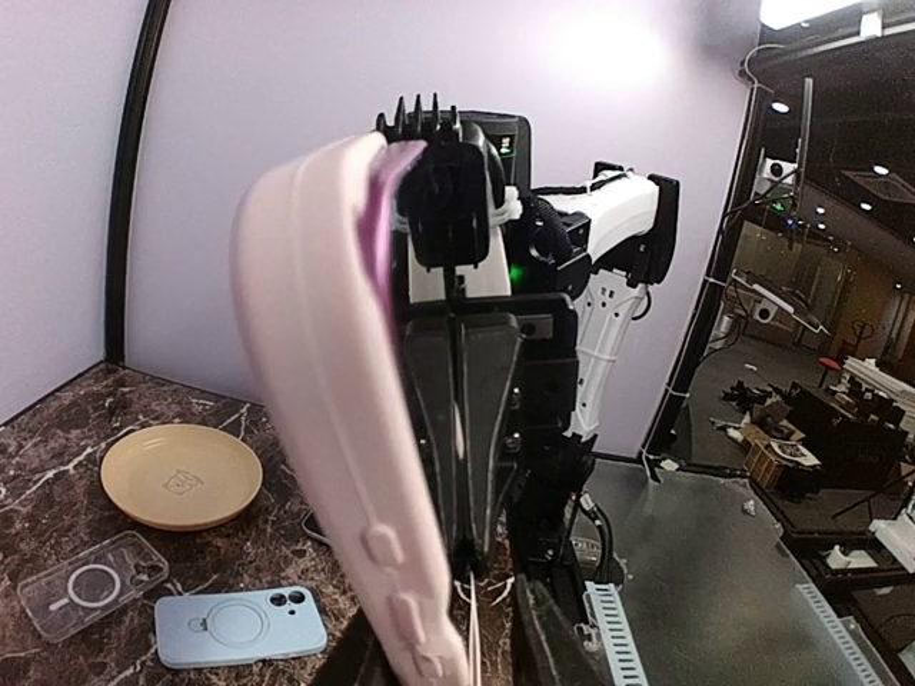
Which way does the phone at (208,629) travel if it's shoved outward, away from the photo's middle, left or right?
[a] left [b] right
[a]
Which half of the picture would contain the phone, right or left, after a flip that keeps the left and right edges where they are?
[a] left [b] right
[a]
